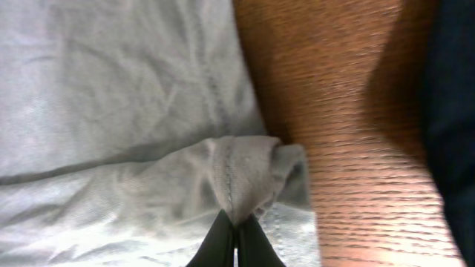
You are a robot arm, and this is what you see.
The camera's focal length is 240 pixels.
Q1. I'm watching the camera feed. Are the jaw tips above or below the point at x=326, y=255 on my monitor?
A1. above

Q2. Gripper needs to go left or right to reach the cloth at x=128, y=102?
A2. left

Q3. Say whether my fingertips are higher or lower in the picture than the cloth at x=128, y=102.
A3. lower

